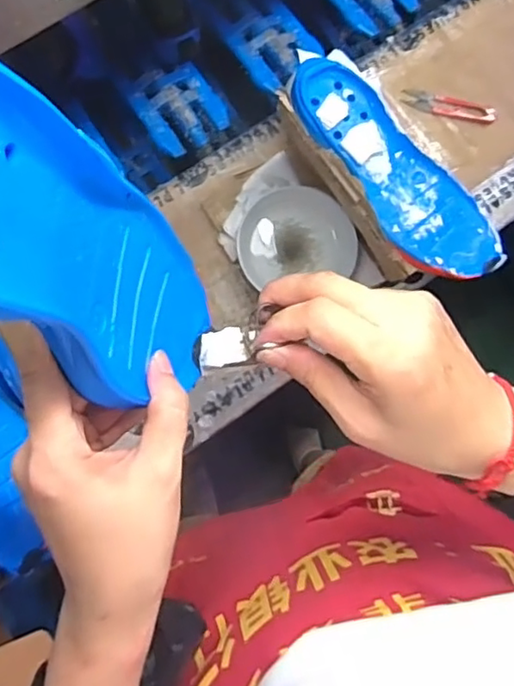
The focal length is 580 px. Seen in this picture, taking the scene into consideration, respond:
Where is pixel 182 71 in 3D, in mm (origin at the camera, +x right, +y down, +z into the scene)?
(-89, -326, 636)

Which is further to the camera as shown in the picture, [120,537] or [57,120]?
[120,537]

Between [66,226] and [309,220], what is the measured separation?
0.390m

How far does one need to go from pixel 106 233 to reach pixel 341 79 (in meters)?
0.392

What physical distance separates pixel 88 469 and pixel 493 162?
56.6 cm

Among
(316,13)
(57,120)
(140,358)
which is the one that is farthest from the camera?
(316,13)

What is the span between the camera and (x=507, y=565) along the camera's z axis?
0.422m

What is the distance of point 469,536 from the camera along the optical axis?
0.453 meters

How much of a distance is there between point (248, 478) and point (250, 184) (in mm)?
786

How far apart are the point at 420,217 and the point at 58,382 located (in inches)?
16.71

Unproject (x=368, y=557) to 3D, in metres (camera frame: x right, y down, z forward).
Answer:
(0.065, 0.124, 0.408)

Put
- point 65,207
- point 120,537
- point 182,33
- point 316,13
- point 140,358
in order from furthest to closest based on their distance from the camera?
point 316,13 → point 182,33 → point 140,358 → point 120,537 → point 65,207

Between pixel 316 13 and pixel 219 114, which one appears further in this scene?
pixel 316 13

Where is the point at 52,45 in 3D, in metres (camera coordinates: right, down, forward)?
(-0.206, -0.300, 0.521)

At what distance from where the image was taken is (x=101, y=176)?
228mm

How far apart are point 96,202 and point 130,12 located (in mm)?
454

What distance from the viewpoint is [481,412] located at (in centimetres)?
29.5

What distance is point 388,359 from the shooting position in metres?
0.268

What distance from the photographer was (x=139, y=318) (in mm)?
285

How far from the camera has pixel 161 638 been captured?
33.8 cm

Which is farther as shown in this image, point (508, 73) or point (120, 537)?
point (508, 73)

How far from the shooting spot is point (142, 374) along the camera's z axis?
0.943ft

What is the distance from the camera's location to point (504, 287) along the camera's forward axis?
4.346 ft
